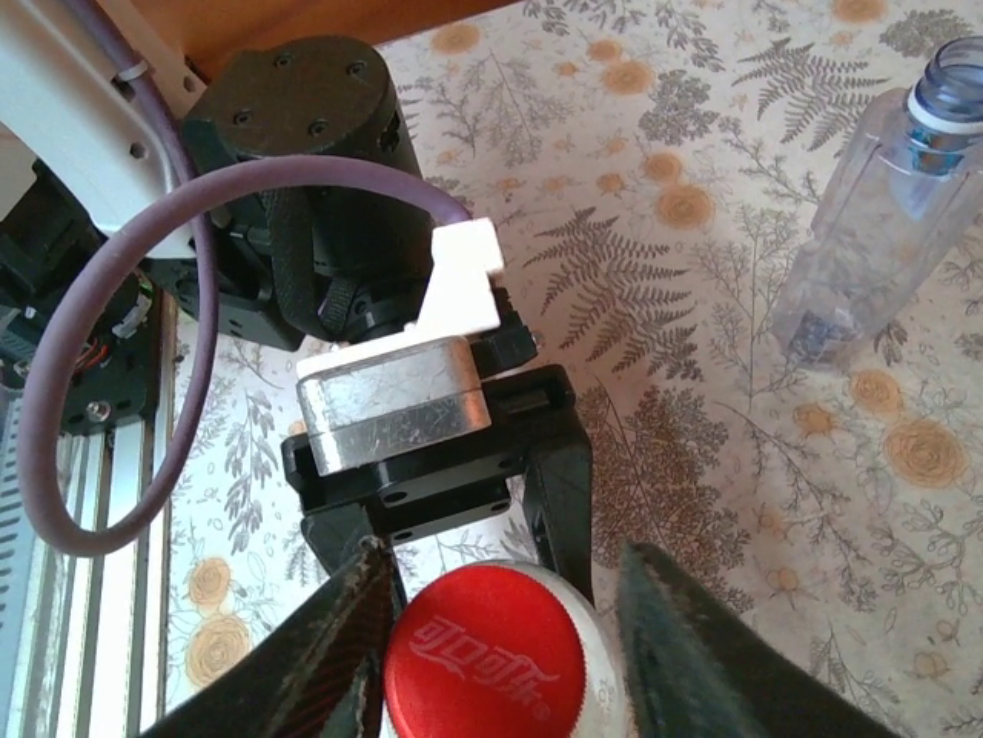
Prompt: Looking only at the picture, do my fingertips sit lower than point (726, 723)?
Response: No.

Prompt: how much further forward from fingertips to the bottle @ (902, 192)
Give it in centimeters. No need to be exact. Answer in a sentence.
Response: Along where the gripper points, the separation between its tips and the bottle @ (902, 192) is 17cm.

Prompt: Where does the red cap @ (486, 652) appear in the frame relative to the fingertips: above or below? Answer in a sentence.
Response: In the frame, the red cap @ (486, 652) is below the fingertips.

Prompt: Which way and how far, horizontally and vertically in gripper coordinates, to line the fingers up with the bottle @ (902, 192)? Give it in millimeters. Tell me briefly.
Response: It's 157mm right and 31mm up in the gripper's frame.

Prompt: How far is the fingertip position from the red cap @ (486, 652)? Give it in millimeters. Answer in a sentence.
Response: Right now, the red cap @ (486, 652) is 16mm from the gripper tips.

